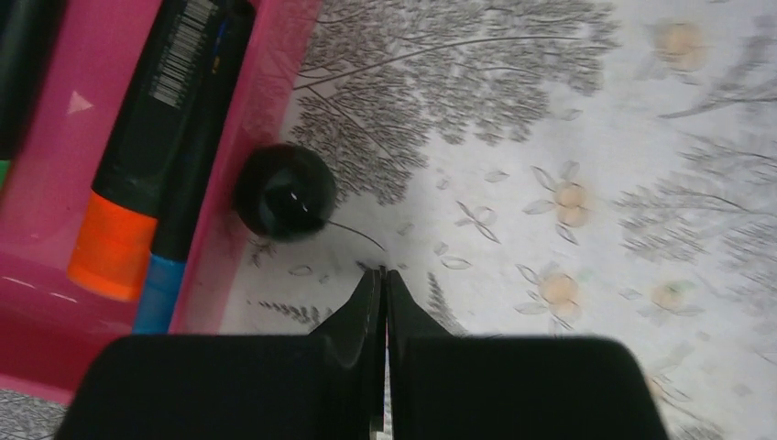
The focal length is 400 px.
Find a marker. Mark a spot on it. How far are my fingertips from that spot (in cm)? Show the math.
Where the fingertips would meet: at (384, 274), depth ~ 14.9 cm
Marker: at (109, 260), depth ~ 12.7 cm
Ahead = object depth - fingertip depth = 12.7 - 14.9 = -2.2 cm
Right of the fingertips ~ -8.9 cm
Down from the fingertips ~ -0.7 cm
Straight-line distance = sqrt(ahead**2 + right**2 + down**2) = sqrt((-2.2)**2 + (-8.9)**2 + (-0.7)**2) = 9.2 cm
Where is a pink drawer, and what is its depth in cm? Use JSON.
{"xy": [60, 321], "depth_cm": 14.3}
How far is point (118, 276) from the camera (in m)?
0.13
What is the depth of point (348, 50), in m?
0.13
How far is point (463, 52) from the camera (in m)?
0.13
